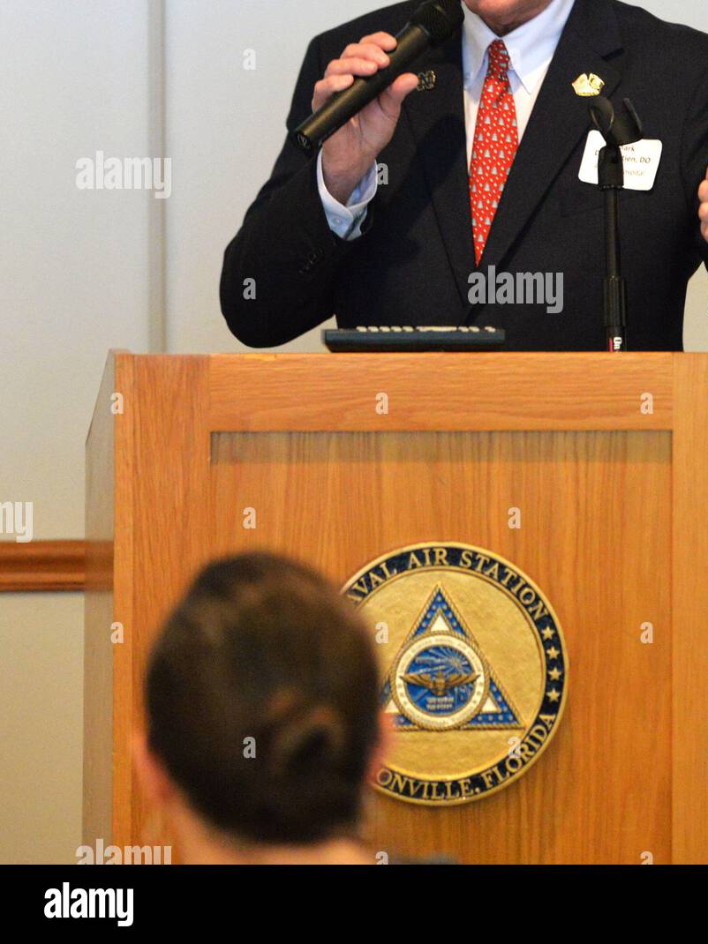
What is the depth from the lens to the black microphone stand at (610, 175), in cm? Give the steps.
Edges: (606, 96), (621, 351)
Real size across the line of sight: about 32.1 cm
Apparent size = sqrt((621 - 606)^2 + (351 - 96)^2) = 255 px
Focal length: about 3480 px
Distance = focal length * real size / apparent size = 3480 * 32.1 / 255 = 438.1 cm
